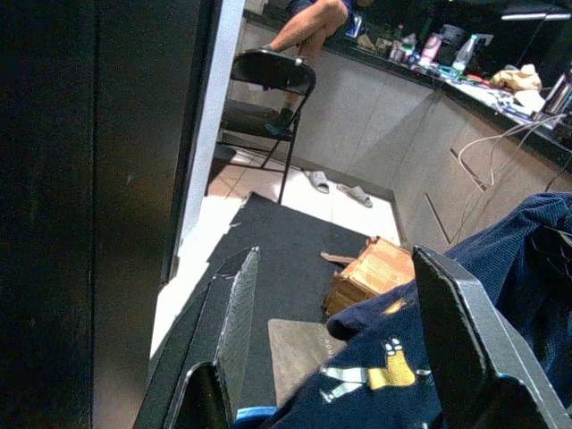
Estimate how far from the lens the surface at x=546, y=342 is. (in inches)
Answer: 8.3
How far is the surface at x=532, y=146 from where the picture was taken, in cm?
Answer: 105.6
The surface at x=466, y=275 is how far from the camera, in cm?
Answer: 8.8
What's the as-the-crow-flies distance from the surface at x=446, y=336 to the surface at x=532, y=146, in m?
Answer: 1.203
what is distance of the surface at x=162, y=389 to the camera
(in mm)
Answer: 68
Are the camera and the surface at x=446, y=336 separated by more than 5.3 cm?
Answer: yes
